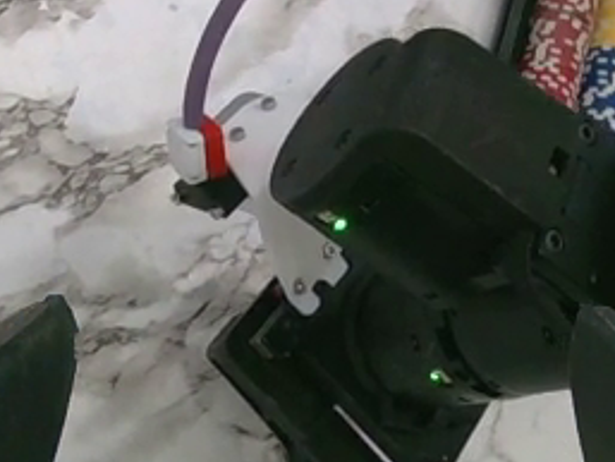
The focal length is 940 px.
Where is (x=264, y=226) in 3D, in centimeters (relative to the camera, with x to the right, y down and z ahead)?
(-1.5, -0.2, 33.8)

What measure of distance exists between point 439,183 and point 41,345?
12.5 cm

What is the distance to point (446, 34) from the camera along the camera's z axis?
240 millimetres

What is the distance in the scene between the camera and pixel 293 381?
0.348 metres

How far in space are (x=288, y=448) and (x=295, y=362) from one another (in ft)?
0.249

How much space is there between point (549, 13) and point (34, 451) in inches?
19.11

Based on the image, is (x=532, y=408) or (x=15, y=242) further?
(x=532, y=408)

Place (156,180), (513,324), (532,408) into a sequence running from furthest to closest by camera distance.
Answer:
(532,408) > (156,180) > (513,324)

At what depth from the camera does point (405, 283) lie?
26.7 centimetres

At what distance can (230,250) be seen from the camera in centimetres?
46.4

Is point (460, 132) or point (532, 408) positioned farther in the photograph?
point (532, 408)

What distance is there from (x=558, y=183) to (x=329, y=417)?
5.90 inches

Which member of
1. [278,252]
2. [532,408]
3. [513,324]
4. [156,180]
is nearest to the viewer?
[513,324]

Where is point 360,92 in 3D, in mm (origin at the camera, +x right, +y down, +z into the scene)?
(15, -38, 254)

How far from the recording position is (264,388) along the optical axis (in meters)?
0.344

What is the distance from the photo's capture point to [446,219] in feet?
0.814

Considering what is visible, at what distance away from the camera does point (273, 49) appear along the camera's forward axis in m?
0.508

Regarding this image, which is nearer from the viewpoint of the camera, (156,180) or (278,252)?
(278,252)

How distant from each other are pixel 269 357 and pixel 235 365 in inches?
0.49

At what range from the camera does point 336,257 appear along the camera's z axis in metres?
0.353

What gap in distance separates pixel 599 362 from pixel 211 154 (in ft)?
0.684

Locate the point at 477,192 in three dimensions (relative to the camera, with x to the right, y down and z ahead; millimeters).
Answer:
(43, -10, 235)

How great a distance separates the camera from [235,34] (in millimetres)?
500
